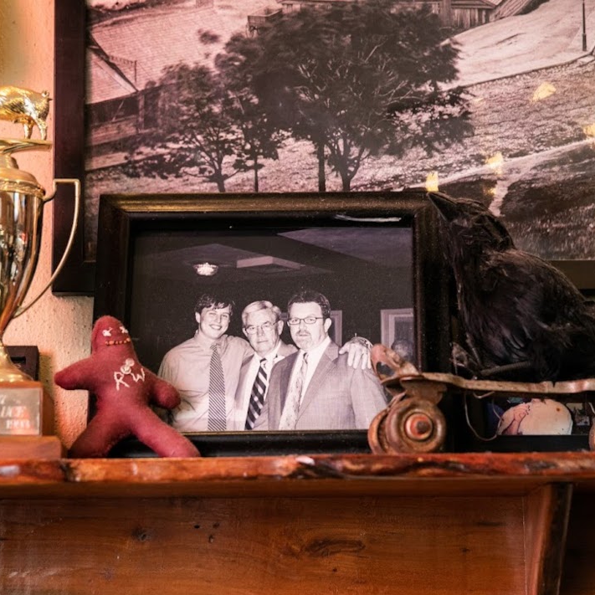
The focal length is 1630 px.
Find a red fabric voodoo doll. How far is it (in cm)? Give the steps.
Location: (122, 397)
Opposite edges: (93, 326), (159, 454)
Apparent size = √((159 − 93)² + (454 − 326)²) = 144 px
Actual size ≈ 11.9 cm
Distance = focal length × actual size ÷ apparent size = 1630 × 11.9 ÷ 144 = 134.7 cm
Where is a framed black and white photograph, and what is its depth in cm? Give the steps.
Location: (278, 271)
Opposite edges: (97, 292), (446, 320)
Apparent size = √((446 − 97)² + (320 − 292)²) = 350 px
Actual size ≈ 30.7 cm
Distance = focal length × actual size ÷ apparent size = 1630 × 30.7 ÷ 350 = 143.0 cm
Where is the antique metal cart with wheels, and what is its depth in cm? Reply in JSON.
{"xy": [428, 423], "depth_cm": 129.3}
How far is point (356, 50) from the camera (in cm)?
150.8
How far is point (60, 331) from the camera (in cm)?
147.6
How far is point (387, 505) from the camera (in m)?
1.429
